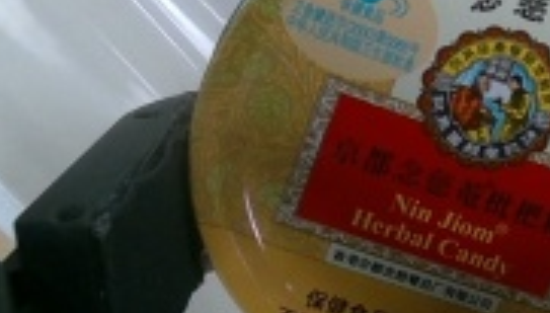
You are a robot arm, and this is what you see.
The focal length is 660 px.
Estimate the real-world distance between point x=305, y=250 and the round gold candy tin @ x=457, y=147. (in centimeters) Just the number. 2.1
In terms of depth, which comes first from the camera: point x=177, y=56 or the round gold candy tin @ x=457, y=147? round gold candy tin @ x=457, y=147
checking depth order, point x=68, y=25 or point x=101, y=299 nearer the camera? point x=101, y=299
Is point x=120, y=74 farther from the camera than point x=305, y=250? Yes.
